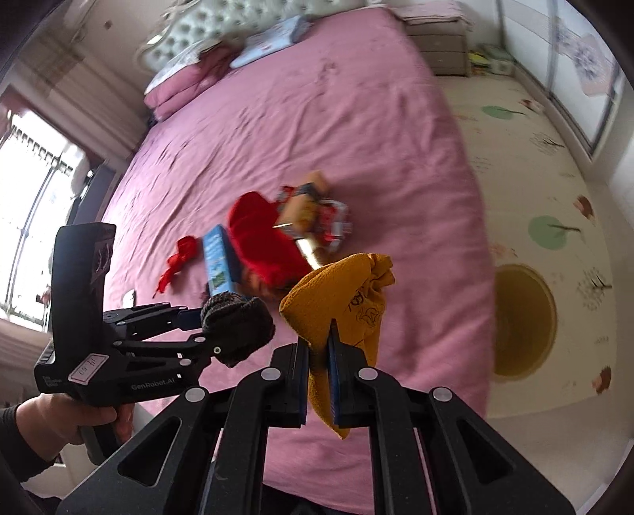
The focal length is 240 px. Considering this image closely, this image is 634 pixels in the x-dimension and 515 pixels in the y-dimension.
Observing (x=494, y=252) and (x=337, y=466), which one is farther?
(x=494, y=252)

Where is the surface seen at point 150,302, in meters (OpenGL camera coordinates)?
(-0.452, -0.101, -0.552)

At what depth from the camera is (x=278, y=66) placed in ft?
2.679

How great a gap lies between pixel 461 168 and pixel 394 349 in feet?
1.073

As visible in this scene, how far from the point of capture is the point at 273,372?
0.267 feet

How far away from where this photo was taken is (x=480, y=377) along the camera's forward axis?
236mm

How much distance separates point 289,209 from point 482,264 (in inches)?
12.20

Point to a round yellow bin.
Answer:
(523,321)

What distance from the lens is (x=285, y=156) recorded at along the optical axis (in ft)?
1.675

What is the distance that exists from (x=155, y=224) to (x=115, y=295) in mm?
328

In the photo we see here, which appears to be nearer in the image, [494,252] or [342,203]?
[342,203]

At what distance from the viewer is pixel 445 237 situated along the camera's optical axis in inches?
12.65

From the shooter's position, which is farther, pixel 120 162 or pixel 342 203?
pixel 120 162

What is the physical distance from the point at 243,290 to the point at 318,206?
0.187m

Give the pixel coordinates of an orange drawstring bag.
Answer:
[341,297]

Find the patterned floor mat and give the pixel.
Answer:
(535, 139)

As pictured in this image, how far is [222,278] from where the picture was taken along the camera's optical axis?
391 mm

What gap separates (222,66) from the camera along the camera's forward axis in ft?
3.747

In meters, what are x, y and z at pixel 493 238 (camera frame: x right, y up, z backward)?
(0.669, 0.103, -0.729)

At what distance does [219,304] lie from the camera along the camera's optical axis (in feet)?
0.591
